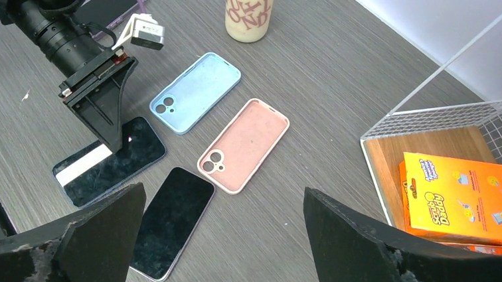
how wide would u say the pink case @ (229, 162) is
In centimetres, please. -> Roughly 7.7 cm
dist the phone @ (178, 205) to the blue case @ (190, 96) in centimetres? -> Roughly 17.8 cm
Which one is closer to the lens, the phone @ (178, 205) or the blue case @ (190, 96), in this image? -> The phone
